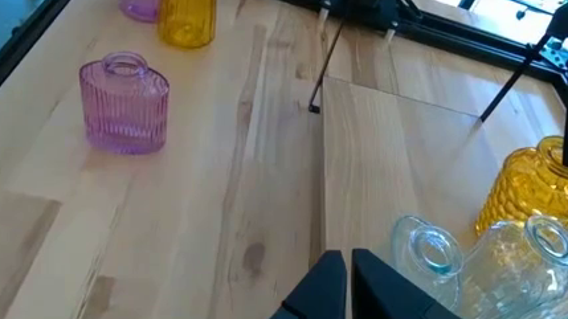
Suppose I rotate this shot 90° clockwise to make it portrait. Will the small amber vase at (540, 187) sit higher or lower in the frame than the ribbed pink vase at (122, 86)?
Lower.

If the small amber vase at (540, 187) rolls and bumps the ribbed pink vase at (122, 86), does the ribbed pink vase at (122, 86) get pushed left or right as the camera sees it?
Left.

